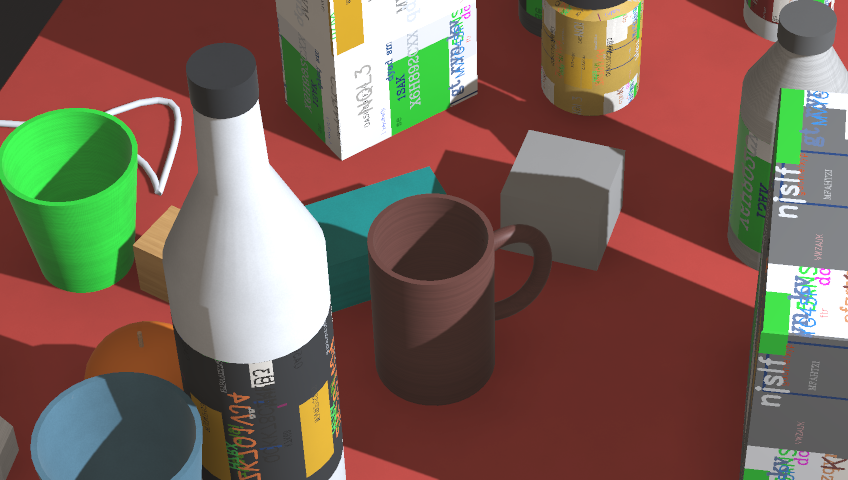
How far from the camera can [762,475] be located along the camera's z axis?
106.4 cm

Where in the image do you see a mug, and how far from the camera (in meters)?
(446, 316), 1.164 meters

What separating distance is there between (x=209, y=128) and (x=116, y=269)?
325 mm

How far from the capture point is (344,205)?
4.164 feet

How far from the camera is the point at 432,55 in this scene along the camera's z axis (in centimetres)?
133.8

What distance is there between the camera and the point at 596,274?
1.279 meters

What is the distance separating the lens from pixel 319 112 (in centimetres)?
134.4

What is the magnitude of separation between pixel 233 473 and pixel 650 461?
0.228 metres

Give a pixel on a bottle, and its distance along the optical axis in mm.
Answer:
(250,294), 1013 mm

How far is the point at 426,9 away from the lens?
131.0cm

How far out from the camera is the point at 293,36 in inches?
52.21

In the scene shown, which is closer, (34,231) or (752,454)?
(752,454)

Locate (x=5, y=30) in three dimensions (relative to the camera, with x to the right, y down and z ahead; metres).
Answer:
(-0.536, -0.268, 2.875)

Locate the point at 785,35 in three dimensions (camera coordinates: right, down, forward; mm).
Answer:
(189, -107, 1172)

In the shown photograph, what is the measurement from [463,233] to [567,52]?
7.07 inches

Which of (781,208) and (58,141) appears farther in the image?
(58,141)

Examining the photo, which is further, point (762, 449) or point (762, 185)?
point (762, 185)

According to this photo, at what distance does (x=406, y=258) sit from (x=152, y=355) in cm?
15.1

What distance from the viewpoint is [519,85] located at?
54.74 inches
